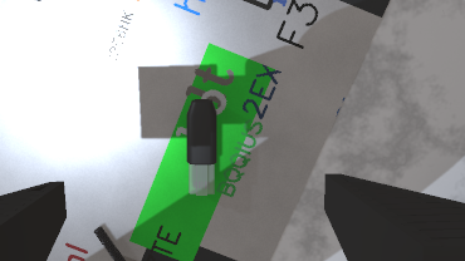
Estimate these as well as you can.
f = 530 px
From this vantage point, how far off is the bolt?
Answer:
0.26 m.
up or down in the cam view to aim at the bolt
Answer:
Down.
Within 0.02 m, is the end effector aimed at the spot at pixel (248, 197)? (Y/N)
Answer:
N.
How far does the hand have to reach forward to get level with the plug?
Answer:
0.07 m.
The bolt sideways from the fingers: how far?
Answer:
Left: 0.04 m.
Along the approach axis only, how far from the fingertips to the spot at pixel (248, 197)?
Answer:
0.09 m.
